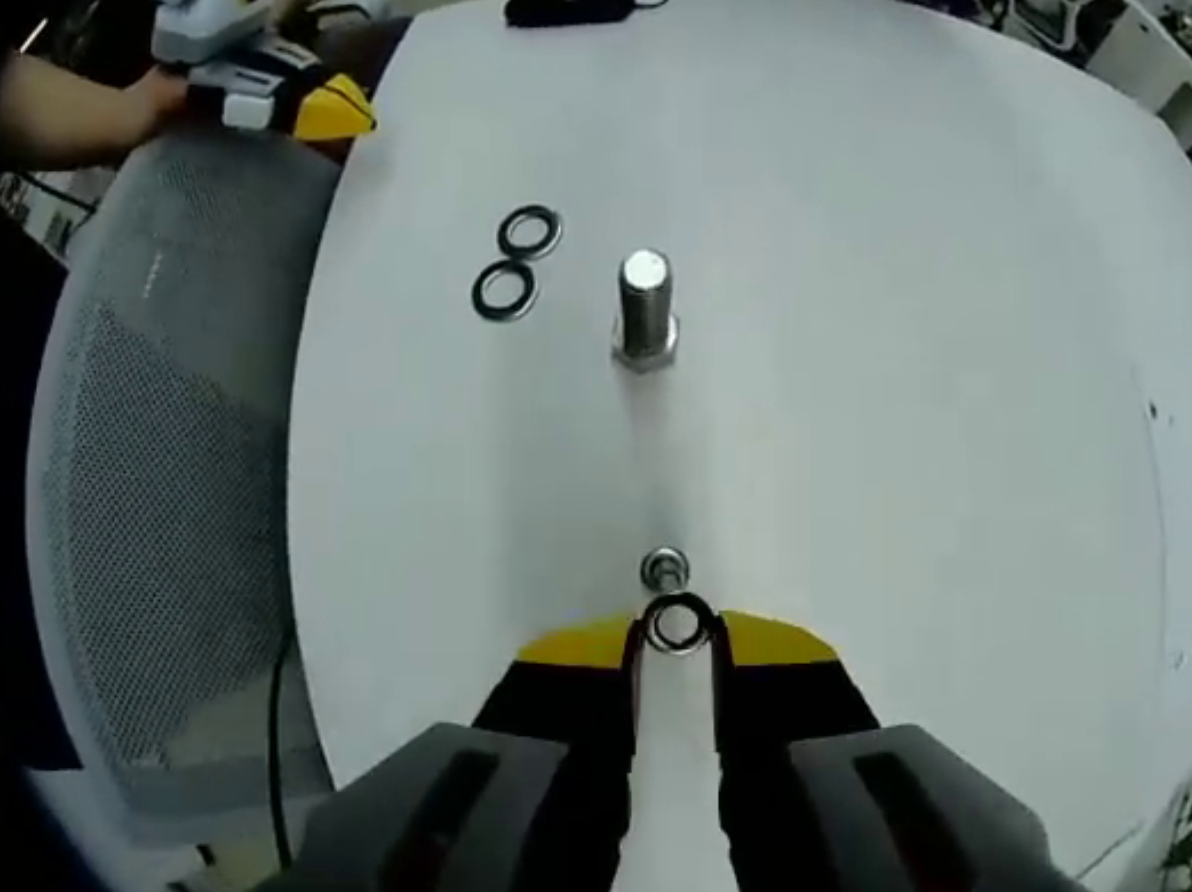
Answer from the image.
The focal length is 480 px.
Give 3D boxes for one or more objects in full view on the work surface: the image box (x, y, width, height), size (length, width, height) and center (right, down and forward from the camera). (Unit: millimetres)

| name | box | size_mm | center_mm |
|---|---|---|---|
| silver metal bolt | [613, 249, 64, 124] | [25, 24, 68] | [20, -50, 190] |

